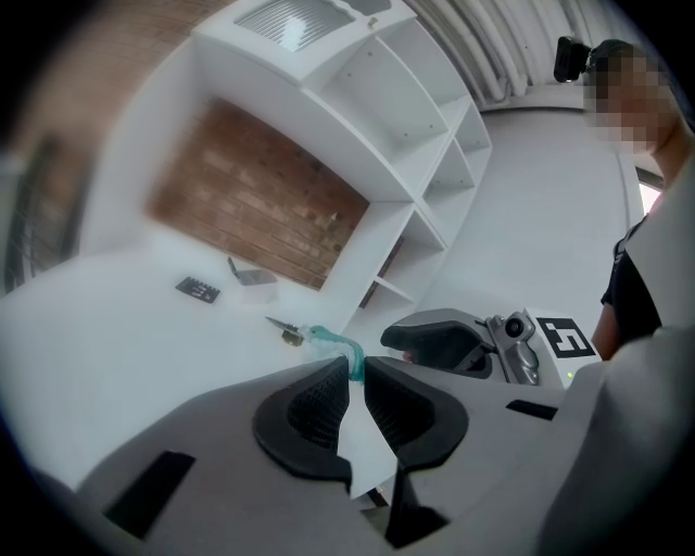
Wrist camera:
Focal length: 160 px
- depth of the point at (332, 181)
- 60.8 centimeters
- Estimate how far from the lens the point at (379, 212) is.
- 55.6 centimeters
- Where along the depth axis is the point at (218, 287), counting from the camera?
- 39.5 centimeters
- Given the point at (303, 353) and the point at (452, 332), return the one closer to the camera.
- the point at (452, 332)
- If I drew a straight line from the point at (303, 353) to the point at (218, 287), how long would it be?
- 30.6 centimeters
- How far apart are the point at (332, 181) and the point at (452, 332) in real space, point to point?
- 66.6 centimeters
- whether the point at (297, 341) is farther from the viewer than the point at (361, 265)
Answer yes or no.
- no
